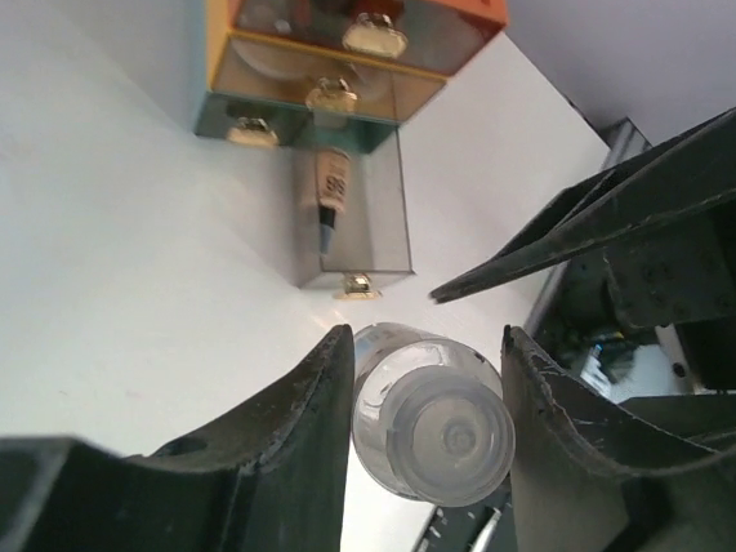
What depth would a depth sensor at the camera report for point (125, 81) (meters)? Round it.
Answer:
0.47 meters.
What is the Euclidean distance between point (8, 116) and point (525, 444) (meters)? Round it.
Answer:
0.46 meters.
What's the camera's distance to point (116, 248) (meters)? Round it.
Answer:
0.44 meters.
